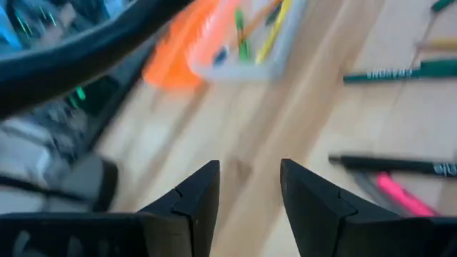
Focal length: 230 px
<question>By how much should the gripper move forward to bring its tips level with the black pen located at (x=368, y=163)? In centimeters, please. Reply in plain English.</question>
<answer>About 5.4 centimetres, forward only.</answer>
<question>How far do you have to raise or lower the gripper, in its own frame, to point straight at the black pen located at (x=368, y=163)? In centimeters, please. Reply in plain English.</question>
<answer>Move the gripper 2.5 centimetres down.</answer>
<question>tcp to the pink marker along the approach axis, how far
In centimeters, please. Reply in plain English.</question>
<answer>Still 1.9 centimetres.</answer>
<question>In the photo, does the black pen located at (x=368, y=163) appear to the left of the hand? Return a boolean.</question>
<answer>False</answer>
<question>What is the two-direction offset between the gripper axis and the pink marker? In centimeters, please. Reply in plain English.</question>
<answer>I'd say 10.8 centimetres right and 3.8 centimetres down.</answer>
